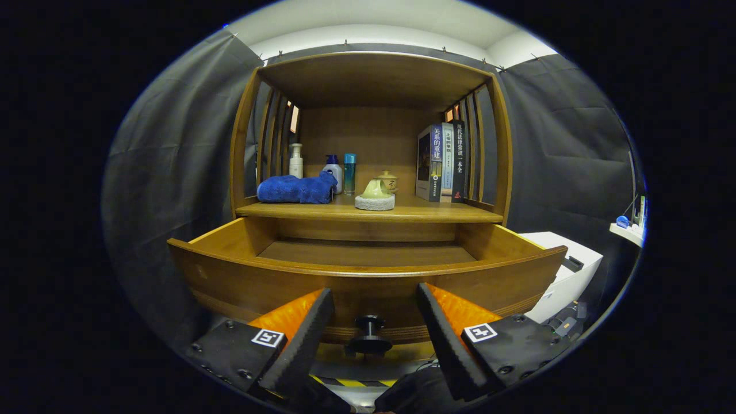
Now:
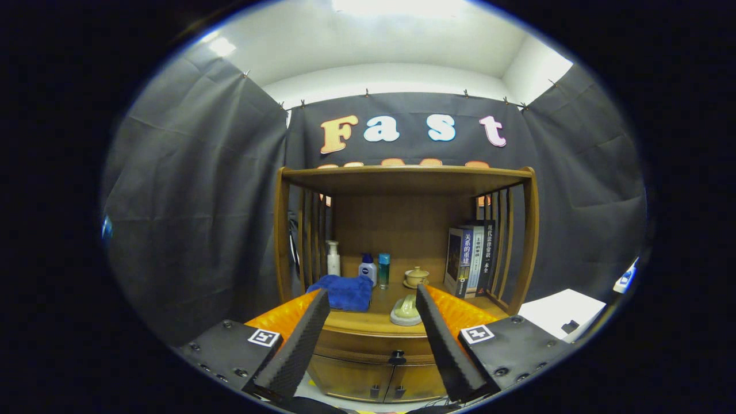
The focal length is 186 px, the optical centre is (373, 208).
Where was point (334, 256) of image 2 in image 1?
[297, 159]
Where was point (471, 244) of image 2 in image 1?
[441, 138]
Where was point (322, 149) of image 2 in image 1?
hidden
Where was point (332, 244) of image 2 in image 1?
[296, 145]
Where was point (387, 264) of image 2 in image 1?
[353, 164]
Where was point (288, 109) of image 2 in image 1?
[265, 59]
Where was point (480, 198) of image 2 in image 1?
[449, 111]
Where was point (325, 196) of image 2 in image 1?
[293, 105]
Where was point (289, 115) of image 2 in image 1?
[266, 63]
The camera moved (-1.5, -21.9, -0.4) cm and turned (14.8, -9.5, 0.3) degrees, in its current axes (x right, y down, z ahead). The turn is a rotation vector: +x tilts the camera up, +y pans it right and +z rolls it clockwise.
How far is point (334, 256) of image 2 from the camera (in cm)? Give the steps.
Match in image 1: (297, 159)
Lens distortion: too large to triangulate
Depth by eye ≈ 63.4 cm
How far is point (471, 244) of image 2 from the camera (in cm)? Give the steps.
Match in image 1: (441, 138)
Lens distortion: too large to triangulate
Depth by eye ≈ 45.5 cm
